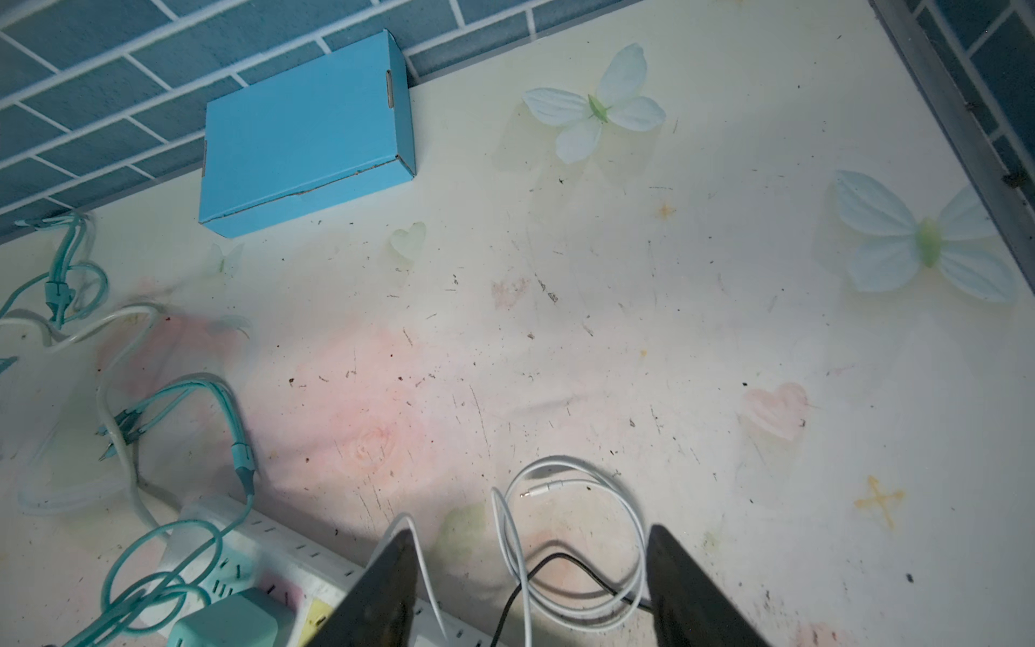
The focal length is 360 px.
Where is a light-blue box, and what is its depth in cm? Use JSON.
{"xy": [310, 136], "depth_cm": 32.5}
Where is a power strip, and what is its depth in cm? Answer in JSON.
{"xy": [271, 558], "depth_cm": 24.4}
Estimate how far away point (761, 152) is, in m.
0.271
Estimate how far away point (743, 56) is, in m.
0.292
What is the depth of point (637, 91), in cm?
30.3
